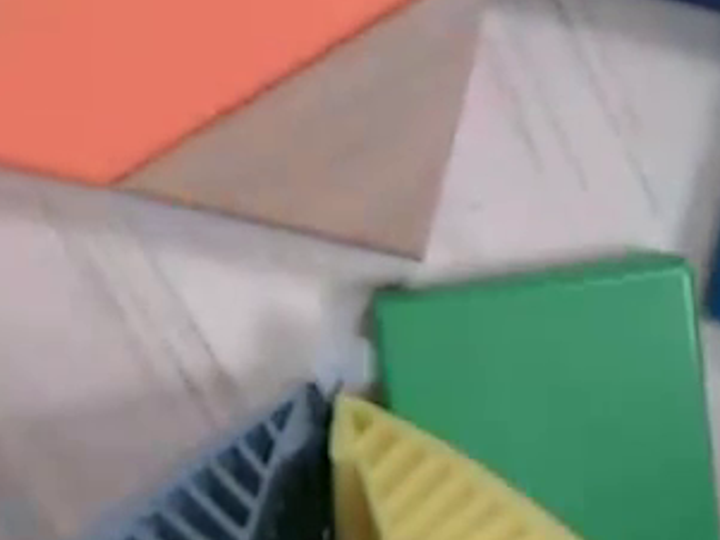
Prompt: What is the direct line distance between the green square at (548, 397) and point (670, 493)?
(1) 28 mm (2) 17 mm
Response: (2) 17 mm

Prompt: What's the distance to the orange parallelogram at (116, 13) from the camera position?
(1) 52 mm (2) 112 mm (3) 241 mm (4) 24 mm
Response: (2) 112 mm

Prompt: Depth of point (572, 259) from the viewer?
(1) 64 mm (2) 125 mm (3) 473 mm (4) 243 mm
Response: (2) 125 mm

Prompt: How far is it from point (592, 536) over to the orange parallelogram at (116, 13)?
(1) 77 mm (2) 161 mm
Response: (1) 77 mm

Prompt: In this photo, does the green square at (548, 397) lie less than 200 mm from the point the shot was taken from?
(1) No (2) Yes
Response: (2) Yes

